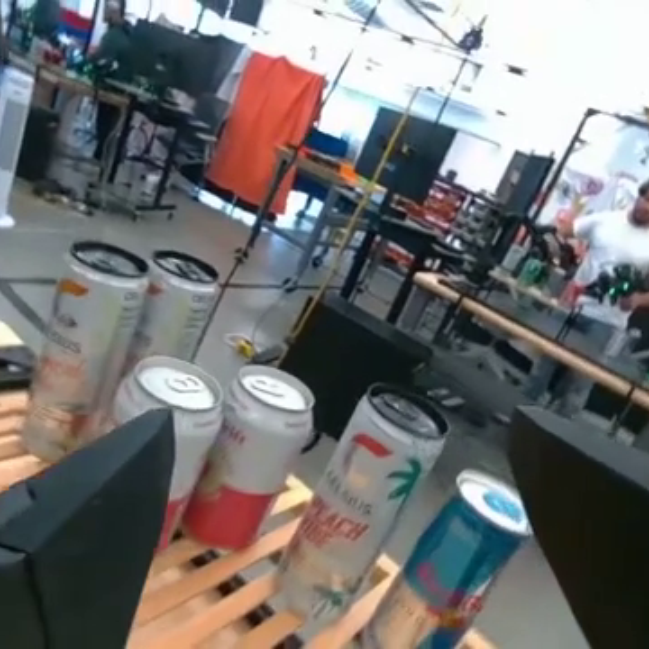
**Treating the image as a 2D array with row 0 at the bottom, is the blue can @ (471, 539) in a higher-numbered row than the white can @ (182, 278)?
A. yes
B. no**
B.

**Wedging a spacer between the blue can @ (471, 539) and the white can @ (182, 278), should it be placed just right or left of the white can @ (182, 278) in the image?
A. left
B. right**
B.

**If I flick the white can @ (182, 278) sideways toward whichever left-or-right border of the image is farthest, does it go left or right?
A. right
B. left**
A.

